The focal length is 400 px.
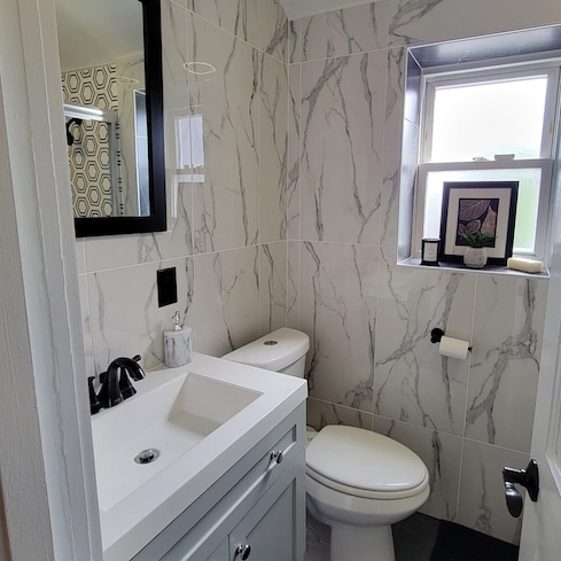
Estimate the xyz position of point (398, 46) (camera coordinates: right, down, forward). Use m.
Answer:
(0.49, -0.96, 1.60)

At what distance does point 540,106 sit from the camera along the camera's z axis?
64.5 inches

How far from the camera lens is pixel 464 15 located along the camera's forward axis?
1473 mm

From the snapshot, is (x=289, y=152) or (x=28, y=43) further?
(x=289, y=152)

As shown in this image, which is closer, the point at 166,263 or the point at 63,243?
the point at 63,243

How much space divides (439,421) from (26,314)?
1.77 meters

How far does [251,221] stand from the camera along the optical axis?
5.74 ft

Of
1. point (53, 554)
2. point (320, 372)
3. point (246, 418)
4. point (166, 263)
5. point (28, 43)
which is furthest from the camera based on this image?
point (320, 372)

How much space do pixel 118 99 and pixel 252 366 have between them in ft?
3.11

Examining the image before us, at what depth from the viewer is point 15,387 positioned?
396mm

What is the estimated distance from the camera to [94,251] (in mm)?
1161

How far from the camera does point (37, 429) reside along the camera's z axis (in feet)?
1.39

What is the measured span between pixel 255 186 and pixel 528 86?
1.26 meters

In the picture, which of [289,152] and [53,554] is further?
[289,152]

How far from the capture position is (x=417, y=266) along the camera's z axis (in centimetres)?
171

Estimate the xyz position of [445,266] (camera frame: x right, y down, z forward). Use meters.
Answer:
(0.72, -0.06, 1.70)

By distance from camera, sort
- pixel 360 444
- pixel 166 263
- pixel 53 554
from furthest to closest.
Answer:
pixel 360 444
pixel 166 263
pixel 53 554

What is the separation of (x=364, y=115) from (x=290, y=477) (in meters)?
1.44

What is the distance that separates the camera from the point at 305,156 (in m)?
1.88

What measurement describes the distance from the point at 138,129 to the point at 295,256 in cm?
98

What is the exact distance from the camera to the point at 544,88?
1.62 m

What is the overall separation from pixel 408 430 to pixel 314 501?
0.60 m

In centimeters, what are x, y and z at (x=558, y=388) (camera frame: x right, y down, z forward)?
(47, 18, 67)
